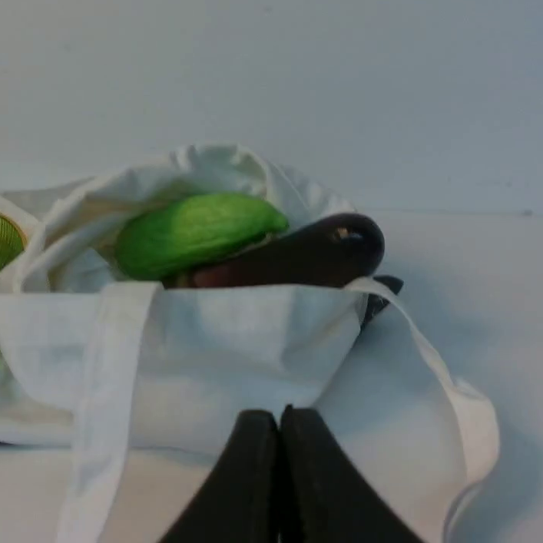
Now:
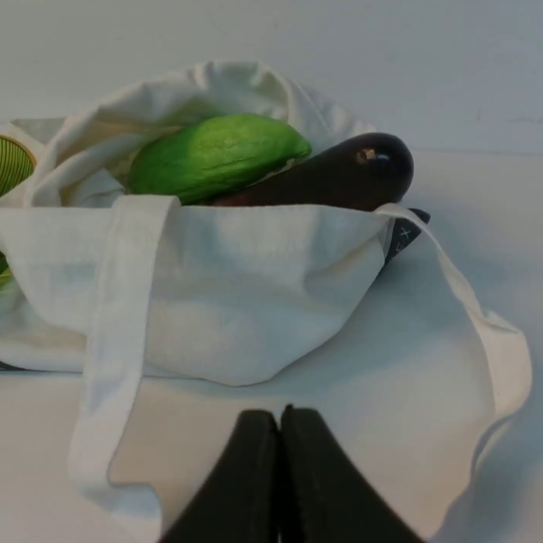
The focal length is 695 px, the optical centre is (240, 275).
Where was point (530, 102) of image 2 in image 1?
[496, 167]
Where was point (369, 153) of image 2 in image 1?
[343, 232]
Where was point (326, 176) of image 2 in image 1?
[302, 251]
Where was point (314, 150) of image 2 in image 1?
[291, 224]
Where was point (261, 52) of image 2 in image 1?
[240, 124]
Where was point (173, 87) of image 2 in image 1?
[156, 171]
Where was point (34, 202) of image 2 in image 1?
[24, 287]
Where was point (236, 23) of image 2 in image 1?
[215, 98]
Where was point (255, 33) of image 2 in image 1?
[234, 107]
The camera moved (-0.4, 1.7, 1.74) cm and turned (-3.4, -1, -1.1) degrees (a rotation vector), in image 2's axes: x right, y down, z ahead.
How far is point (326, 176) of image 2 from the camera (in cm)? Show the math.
In image 1: (302, 251)
Lens distortion: small
With the camera's turn undone = (302, 251) rotated by (3.4, 1, 1.1) degrees = (315, 211)
Shift in y = 211 - 176 = 35 px
Pixels from centre = 211 - 275 = -64 px
Depth = (focal length * move down - pixels from centre * move ahead) / shift = (695 * 1.7 - (-64) * 1.74) / 35 = (1181.5 - (-111.36)) / 35 = 1292.86 / 35 = 36.9 cm
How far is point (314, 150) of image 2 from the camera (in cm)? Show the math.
In image 1: (291, 224)
Lens distortion: small
With the camera's turn undone = (291, 224) rotated by (3.4, 1, 1.1) degrees = (305, 183)
Shift in y = 183 - 150 = 33 px
Pixels from centre = 183 - 275 = -92 px
Depth = (focal length * move down - pixels from centre * move ahead) / shift = (695 * 1.7 - (-92) * 1.74) / 33 = (1181.5 - (-160.08)) / 33 = 1341.58 / 33 = 40.7 cm
